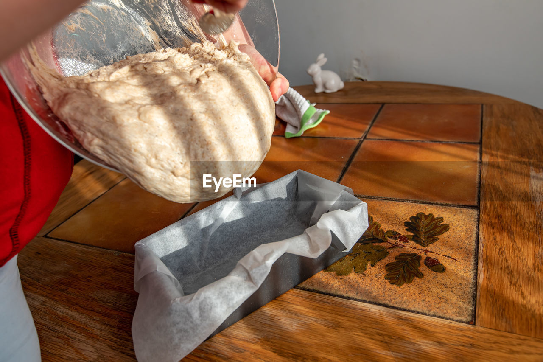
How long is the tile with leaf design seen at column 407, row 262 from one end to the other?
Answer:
Measured end to end, the tile with leaf design seen at column 407, row 262 is approximately 19.0 centimetres.
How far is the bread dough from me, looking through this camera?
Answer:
The bread dough lies at roughly 42.4 centimetres from the camera.
